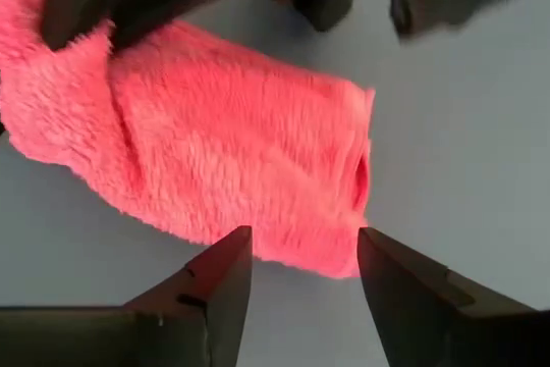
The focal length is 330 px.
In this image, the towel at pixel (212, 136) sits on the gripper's left.
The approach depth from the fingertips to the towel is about 1 inch.
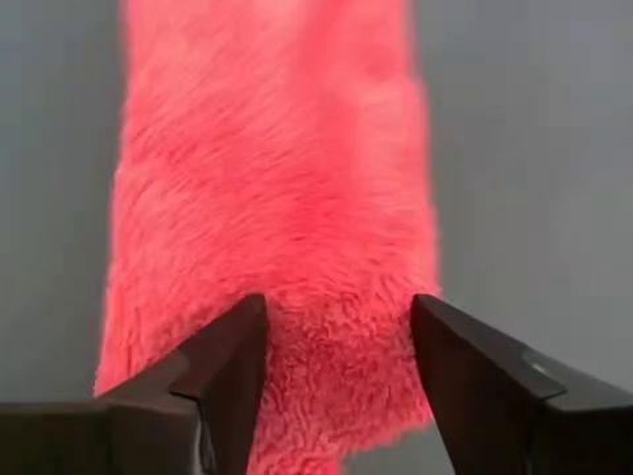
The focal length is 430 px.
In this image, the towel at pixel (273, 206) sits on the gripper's left.
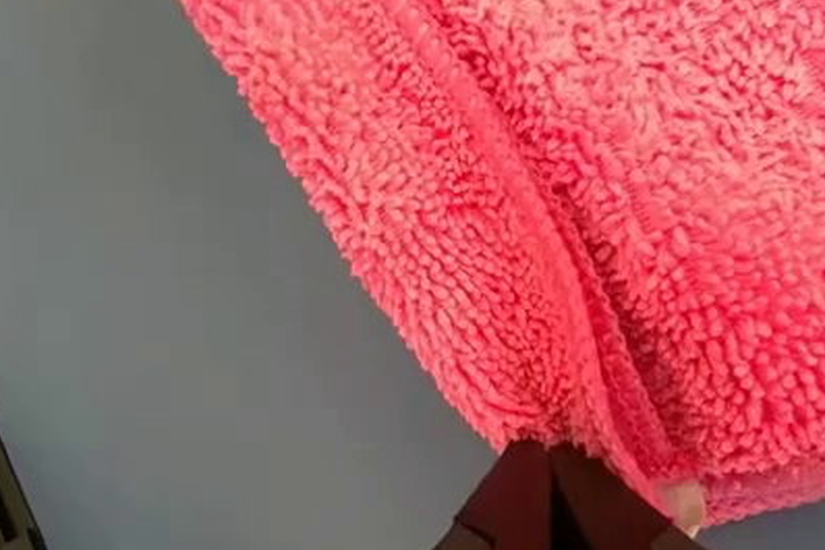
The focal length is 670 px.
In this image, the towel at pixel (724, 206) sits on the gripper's right.
